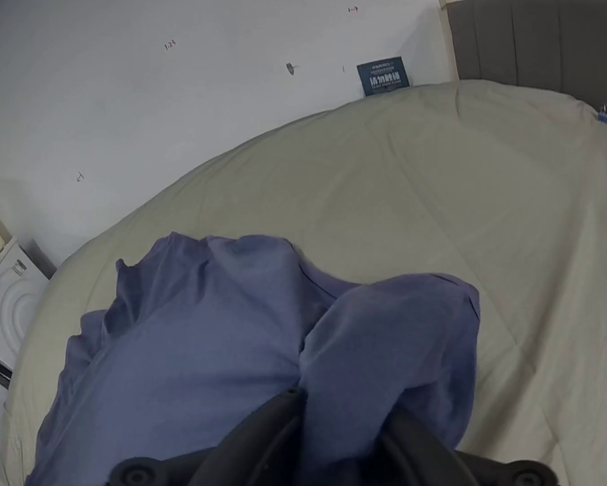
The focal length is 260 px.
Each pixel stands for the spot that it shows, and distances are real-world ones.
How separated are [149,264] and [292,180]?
257 mm

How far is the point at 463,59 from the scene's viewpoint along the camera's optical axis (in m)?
0.61

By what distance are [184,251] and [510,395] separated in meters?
0.37

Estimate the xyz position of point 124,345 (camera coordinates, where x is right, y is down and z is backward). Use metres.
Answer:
(-0.222, 0.115, -0.247)

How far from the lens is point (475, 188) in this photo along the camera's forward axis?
23.4cm

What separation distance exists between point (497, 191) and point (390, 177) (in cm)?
13.4

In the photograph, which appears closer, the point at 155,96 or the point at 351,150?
the point at 351,150

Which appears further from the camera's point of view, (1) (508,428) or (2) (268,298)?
(2) (268,298)

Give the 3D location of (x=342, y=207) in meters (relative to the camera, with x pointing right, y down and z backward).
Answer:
(0.045, -0.042, -0.297)

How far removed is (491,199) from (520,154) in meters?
0.12

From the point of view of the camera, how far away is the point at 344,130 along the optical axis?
520 millimetres

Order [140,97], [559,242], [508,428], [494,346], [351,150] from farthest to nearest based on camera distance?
1. [140,97]
2. [351,150]
3. [559,242]
4. [494,346]
5. [508,428]

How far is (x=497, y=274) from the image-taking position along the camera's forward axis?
15.8 centimetres

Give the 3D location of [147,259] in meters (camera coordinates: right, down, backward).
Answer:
(-0.244, 0.020, -0.356)

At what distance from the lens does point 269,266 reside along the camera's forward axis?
222 mm

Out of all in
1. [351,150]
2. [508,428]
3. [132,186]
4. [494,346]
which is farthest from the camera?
[132,186]

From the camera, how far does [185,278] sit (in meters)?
0.28

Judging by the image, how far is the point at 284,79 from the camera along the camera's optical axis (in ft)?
2.58

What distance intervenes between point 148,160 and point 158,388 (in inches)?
37.66

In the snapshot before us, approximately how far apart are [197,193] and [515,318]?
62.5 centimetres

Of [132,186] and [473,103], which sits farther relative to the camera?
[132,186]

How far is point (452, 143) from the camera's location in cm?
32.0

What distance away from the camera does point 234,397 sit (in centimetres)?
15.9
